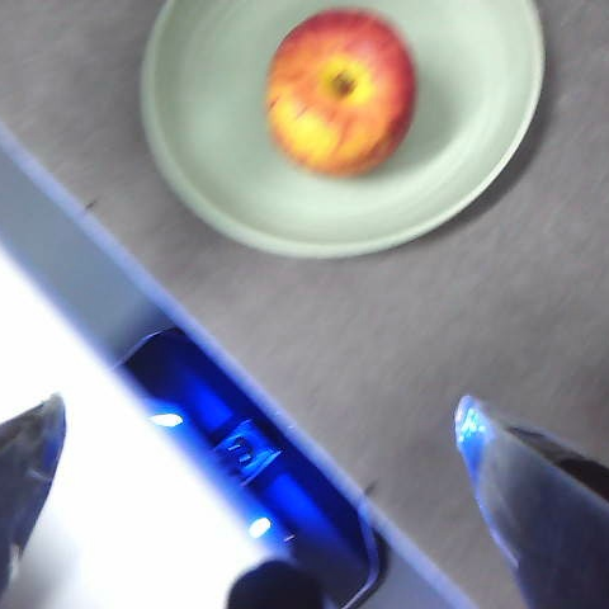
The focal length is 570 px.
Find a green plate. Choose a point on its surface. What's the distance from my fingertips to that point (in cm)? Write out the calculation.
Where the fingertips would meet: pixel (265, 413), depth ≈ 13.4 cm
Green plate: pixel (477, 50), depth ≈ 29.7 cm
Forward = object depth − fingertip depth = 29.7 − 13.4 = 16.3 cm
Right of the fingertips ≈ 10.9 cm
Down from the fingertips ≈ -15.6 cm
Distance = √(forward² + right² + down²) = √(16.3² + 10.9² + (-15.6)²) = 25.1 cm
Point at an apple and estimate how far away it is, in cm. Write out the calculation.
Pixel: (341, 85)
Edge pixels: (267, 92), (415, 92)
Apparent size = 415 − 267 = 148 px
True size ≈ 6.5 cm
Distance from the camera = focal length × true size ÷ apparent size = 570 × 6.5 ÷ 148 = 25.0 cm
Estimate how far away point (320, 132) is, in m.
0.249
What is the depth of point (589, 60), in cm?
29.1
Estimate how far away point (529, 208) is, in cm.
28.4
